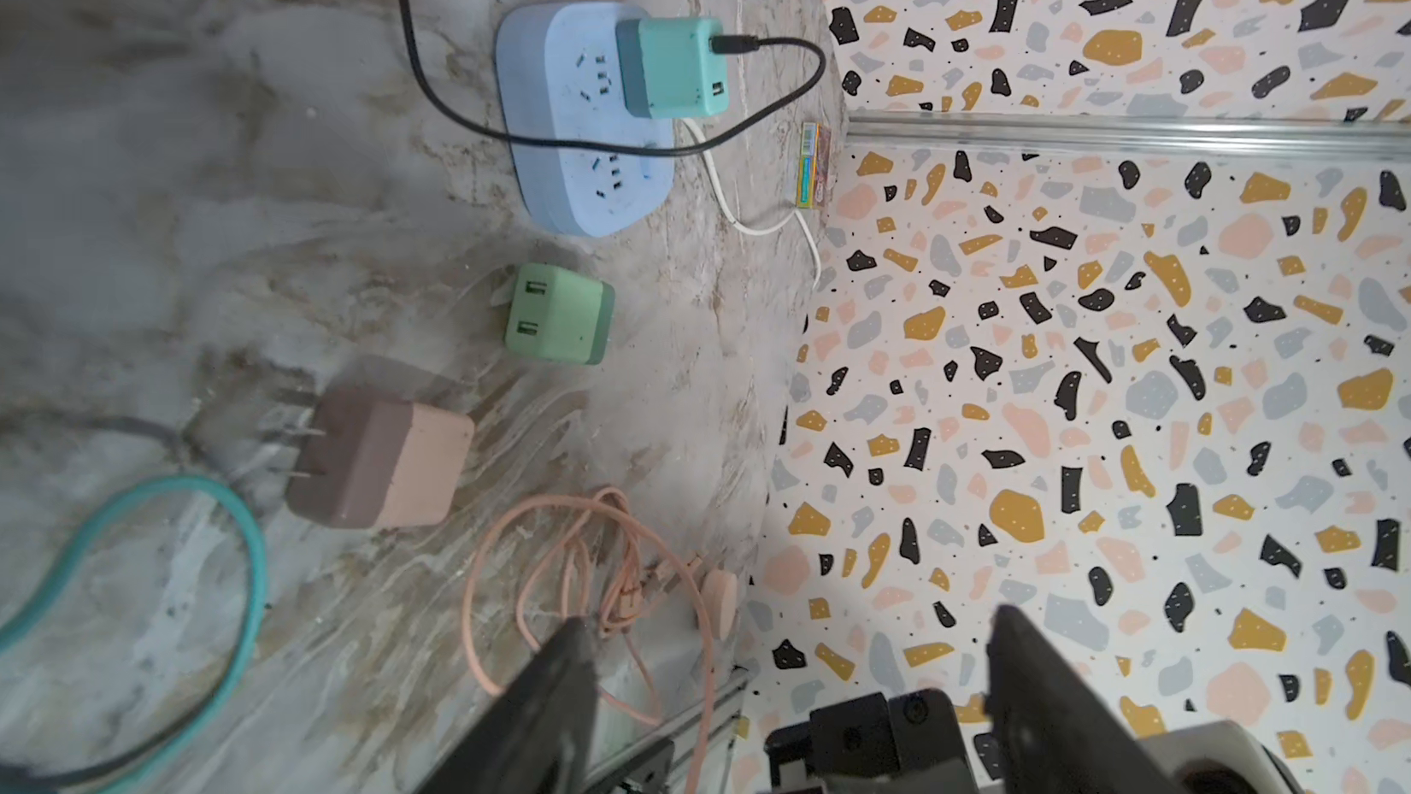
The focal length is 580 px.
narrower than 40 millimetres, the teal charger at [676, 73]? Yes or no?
No

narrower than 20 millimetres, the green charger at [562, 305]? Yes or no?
No

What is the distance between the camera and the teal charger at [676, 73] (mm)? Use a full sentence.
Measured from the camera, the teal charger at [676, 73] is 267 millimetres away.

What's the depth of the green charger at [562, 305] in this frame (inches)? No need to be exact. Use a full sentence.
The green charger at [562, 305] appears at a camera distance of 11 inches.

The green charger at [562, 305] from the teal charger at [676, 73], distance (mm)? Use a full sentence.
The 3D distance between the green charger at [562, 305] and the teal charger at [676, 73] comes to 114 millimetres.

